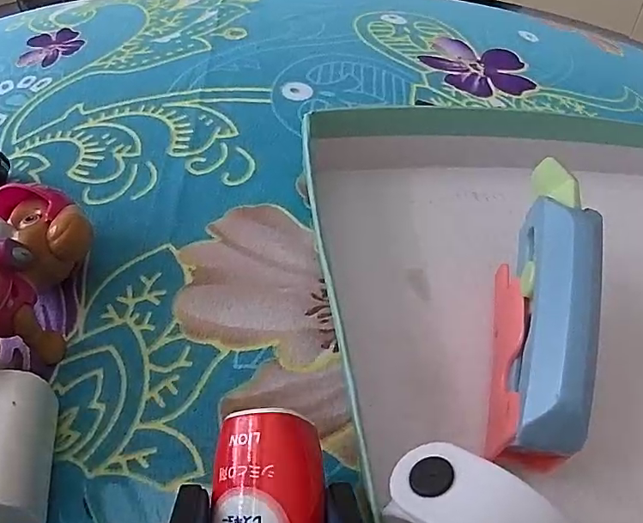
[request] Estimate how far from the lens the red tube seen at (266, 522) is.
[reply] 3.9 inches
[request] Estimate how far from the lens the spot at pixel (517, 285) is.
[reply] 6.0 inches
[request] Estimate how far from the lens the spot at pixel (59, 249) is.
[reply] 6.2 inches
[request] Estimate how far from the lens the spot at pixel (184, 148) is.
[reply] 8.8 inches
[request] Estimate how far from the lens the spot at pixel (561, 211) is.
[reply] 5.2 inches
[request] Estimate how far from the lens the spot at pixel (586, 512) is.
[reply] 5.3 inches
